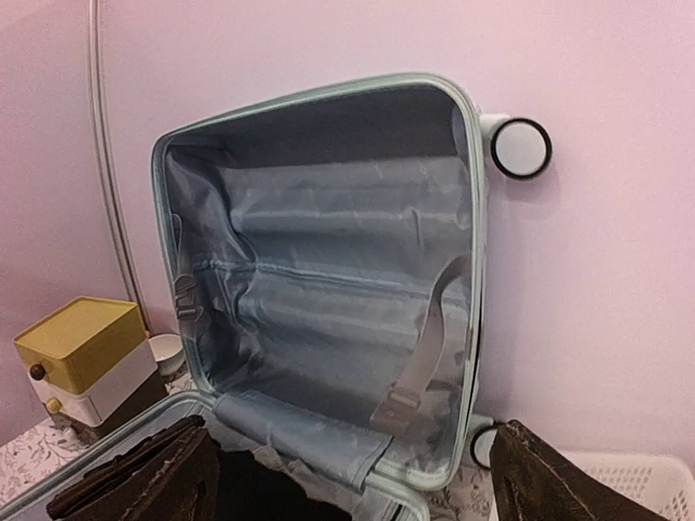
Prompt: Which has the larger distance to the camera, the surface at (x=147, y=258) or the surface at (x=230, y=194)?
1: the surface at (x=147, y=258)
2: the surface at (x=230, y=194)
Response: 1

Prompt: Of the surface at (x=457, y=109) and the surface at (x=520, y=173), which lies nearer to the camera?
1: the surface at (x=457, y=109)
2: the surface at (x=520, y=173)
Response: 1

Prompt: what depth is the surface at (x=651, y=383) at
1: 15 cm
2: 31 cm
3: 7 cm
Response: 2

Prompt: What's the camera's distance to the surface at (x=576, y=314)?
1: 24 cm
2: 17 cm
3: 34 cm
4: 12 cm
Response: 3

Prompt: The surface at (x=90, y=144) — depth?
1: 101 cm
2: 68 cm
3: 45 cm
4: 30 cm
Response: 2

